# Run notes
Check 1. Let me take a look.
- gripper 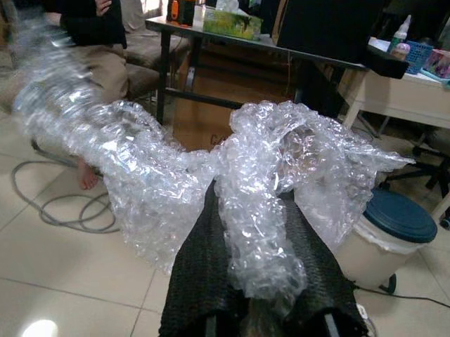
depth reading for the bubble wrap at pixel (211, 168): 4.6 in.
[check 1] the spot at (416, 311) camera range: 39.7 in.
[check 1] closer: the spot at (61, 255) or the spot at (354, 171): The spot at (354, 171).
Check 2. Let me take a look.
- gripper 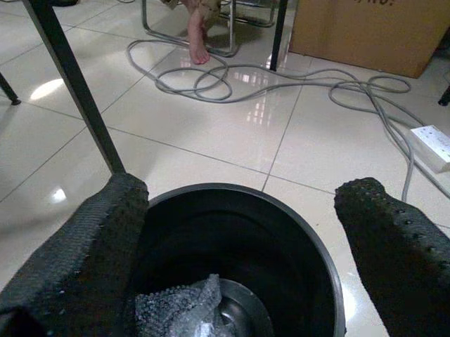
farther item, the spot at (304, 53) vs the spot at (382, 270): The spot at (304, 53).
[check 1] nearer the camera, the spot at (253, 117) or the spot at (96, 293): The spot at (253, 117).
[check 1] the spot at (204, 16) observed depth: 34.8 in.
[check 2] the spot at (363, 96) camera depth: 37.9 in.
